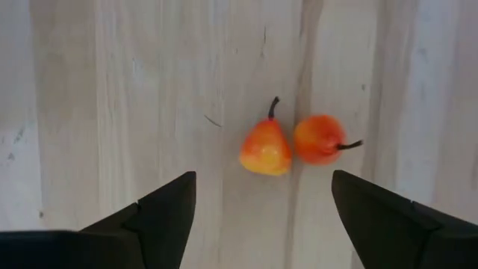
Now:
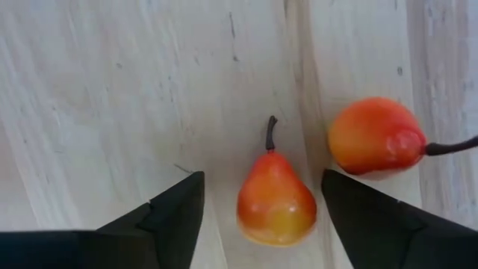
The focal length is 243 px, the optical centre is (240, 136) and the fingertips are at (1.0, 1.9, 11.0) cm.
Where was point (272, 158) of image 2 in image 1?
[271, 122]
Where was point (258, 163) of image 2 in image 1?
[260, 124]
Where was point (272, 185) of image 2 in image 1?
[267, 137]
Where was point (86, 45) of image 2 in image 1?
[167, 24]
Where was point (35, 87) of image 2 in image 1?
[125, 43]
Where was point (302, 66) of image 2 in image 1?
[303, 73]
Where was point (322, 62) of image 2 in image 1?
[316, 72]
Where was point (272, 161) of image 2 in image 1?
[270, 124]
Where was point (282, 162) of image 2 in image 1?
[276, 127]
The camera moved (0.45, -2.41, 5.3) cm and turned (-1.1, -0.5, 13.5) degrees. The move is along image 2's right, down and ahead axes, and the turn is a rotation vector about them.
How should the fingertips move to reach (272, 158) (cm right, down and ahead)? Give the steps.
In image 1: (271, 122)
Lens distortion: small
Without the rotation = (271, 122) rotated by (1.1, 0.5, -13.5) degrees = (269, 110)
Disparity in y = 110 - 158 = -48 px
Pixels from centre = 110 - 136 = -26 px
Depth = (focal length * move down - pixels from centre * move ahead) / disparity = (243 * (-2.41) - (-26) * 5.3) / (-48) = (-585.63 - (-137.8)) / (-48) = -447.83 / (-48) = 9.3 cm
Right of the camera = (x - centre x) * depth / focal length = (272 - 240) * 9.3 / 243 = 1.2 cm
Down from the camera = (y - centre y) * depth / focal length = (158 - 136) * 9.3 / 243 = 0.8 cm
From the fingertips = (right, down, depth) - fingertips = (1.2, 0.8, 9.3) - (1.0, 1.9, 11.0) = (0.2, -1.1, -1.7) cm
Between the fingers? maybe
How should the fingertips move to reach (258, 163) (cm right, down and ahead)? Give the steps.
In image 1: (260, 124)
Lens distortion: small
Without the rotation = (260, 124) rotated by (1.1, 0.5, -13.5) degrees = (258, 115)
Disparity in y = 115 - 163 = -48 px
Pixels from centre = 115 - 136 = -21 px
Depth = (focal length * move down - pixels from centre * move ahead) / disparity = (243 * (-2.41) - (-21) * 5.3) / (-48) = (-585.63 - (-111.3)) / (-48) = -474.33 / (-48) = 9.9 cm
Right of the camera = (x - centre x) * depth / focal length = (258 - 240) * 9.9 / 243 = 0.7 cm
Down from the camera = (y - centre y) * depth / focal length = (163 - 136) * 9.9 / 243 = 1.1 cm
From the fingertips = (right, down, depth) - fingertips = (0.7, 1.1, 9.9) - (1.0, 1.9, 11.0) = (-0.3, -0.8, -1.1) cm
Between the fingers? maybe
